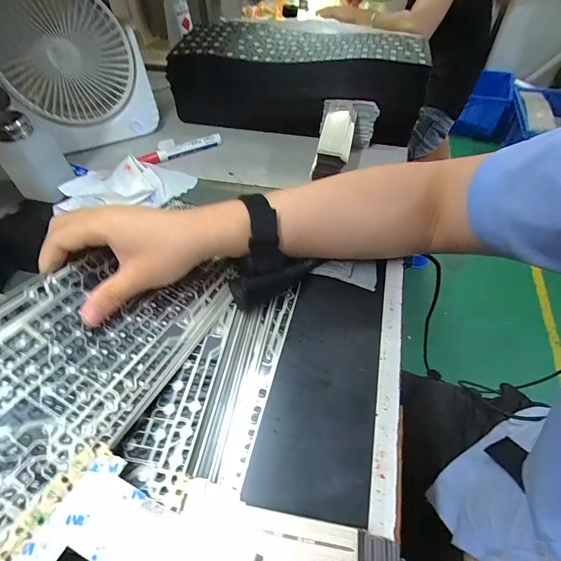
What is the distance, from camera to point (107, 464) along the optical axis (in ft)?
0.71

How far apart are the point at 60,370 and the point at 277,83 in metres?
0.48

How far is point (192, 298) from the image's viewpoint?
31.5 cm

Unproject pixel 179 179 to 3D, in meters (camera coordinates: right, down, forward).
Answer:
(-0.140, -0.140, 0.464)

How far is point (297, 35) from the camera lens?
1.716ft

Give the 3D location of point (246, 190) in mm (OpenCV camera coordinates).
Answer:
(-47, -123, 459)

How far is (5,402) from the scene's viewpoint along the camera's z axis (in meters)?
0.21

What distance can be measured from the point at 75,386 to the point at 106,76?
17.83 inches

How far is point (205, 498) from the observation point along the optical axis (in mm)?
217

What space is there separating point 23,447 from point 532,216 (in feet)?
1.22

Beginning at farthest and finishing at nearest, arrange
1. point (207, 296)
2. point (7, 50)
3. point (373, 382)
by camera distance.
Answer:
point (7, 50) → point (207, 296) → point (373, 382)

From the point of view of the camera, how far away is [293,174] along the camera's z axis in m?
0.51

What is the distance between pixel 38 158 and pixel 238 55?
0.998ft

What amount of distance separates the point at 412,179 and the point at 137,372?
0.29m

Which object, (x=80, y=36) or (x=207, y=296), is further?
(x=80, y=36)

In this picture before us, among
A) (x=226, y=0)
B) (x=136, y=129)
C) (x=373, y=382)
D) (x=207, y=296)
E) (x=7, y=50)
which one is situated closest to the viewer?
(x=373, y=382)

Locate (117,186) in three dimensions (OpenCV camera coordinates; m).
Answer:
(-0.215, -0.124, 0.442)

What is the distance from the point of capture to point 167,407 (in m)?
0.26

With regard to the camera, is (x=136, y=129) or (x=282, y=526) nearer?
(x=282, y=526)

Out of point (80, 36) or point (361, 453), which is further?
point (80, 36)

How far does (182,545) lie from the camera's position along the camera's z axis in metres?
0.20

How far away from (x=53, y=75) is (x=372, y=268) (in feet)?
1.63

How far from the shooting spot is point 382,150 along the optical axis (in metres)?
0.52
